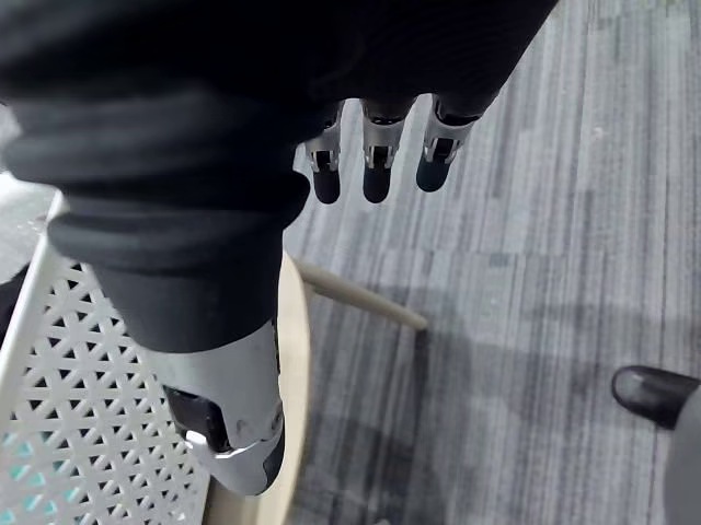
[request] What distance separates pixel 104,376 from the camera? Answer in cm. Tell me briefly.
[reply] Along the camera's viewing axis, pixel 104,376 is 18.7 cm out.
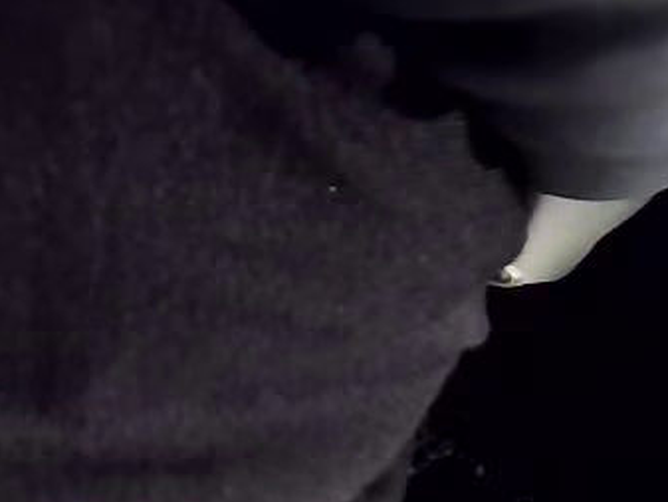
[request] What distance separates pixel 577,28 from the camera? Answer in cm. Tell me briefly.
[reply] Along the camera's viewing axis, pixel 577,28 is 9.4 cm out.
